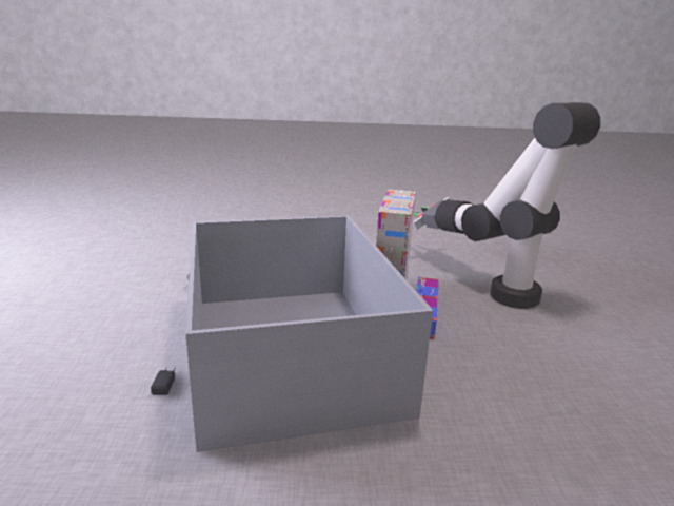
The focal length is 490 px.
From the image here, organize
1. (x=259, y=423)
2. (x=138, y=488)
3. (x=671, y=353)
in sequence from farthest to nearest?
(x=671, y=353) > (x=259, y=423) > (x=138, y=488)

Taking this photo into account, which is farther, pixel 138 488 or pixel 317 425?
pixel 317 425

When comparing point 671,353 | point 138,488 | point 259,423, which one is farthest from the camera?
point 671,353

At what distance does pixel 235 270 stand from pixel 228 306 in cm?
7.2

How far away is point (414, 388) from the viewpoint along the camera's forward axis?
2.157 ft

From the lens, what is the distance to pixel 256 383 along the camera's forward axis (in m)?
0.59

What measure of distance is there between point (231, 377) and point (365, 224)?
94.6 centimetres

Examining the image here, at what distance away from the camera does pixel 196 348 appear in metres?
0.56

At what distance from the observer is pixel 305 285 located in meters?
1.00

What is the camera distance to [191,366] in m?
0.56

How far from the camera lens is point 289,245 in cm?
96.1

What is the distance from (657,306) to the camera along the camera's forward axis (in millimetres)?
1030

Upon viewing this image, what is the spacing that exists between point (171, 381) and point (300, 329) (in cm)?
26.2

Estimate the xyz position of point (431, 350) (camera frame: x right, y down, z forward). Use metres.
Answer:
(0.162, 0.168, 0.841)

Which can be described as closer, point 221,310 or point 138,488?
point 138,488

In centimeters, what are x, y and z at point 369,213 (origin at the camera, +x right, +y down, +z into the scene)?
(10.4, -12.7, 157.3)

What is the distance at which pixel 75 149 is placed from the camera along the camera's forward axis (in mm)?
2389

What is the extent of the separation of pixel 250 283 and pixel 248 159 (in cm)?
144.4

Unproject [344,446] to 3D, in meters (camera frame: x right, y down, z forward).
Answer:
(0.010, 0.248, 0.626)

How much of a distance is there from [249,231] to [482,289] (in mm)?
525

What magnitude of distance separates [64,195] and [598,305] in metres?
1.61

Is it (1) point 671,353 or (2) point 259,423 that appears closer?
(2) point 259,423

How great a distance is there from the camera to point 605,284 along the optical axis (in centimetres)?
112.6
